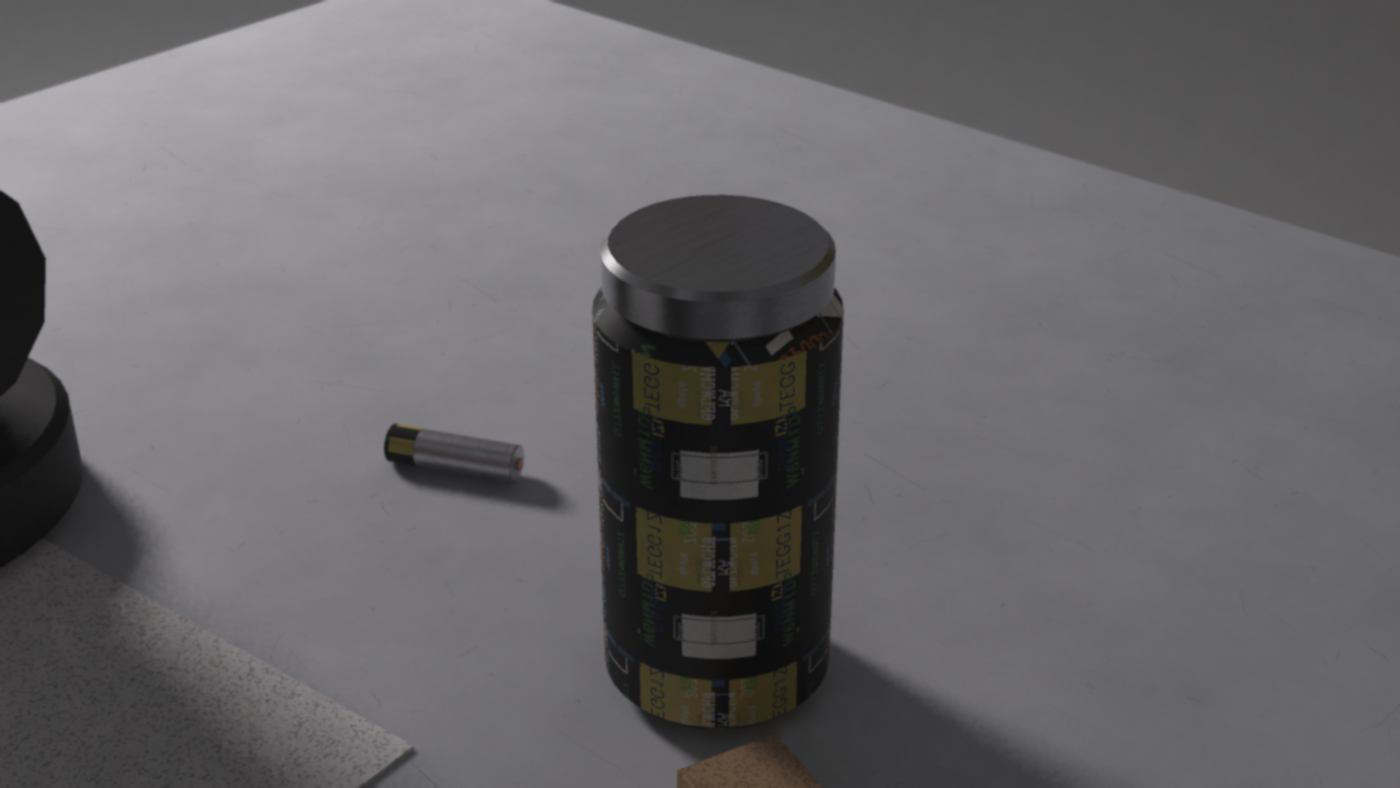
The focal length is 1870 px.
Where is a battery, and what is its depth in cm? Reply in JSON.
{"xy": [454, 453], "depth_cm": 67.3}
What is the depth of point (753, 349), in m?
0.49
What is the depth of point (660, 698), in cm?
55.2
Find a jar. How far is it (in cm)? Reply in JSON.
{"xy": [717, 456], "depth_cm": 50.4}
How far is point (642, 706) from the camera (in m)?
0.56
